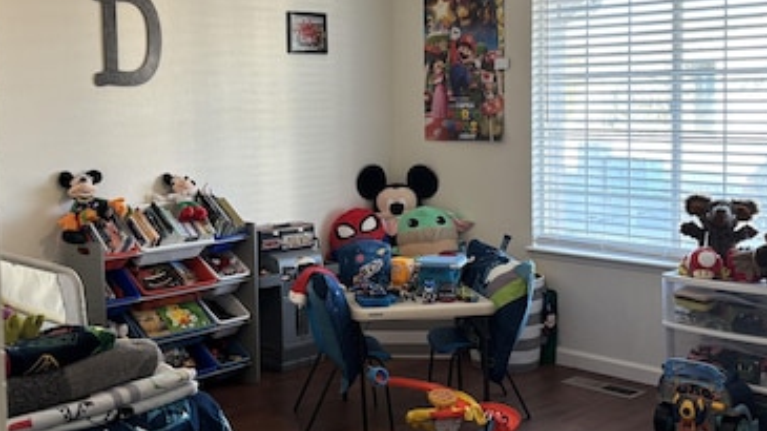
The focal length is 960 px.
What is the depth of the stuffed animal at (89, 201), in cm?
465.2
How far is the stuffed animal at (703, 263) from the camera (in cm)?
441.4
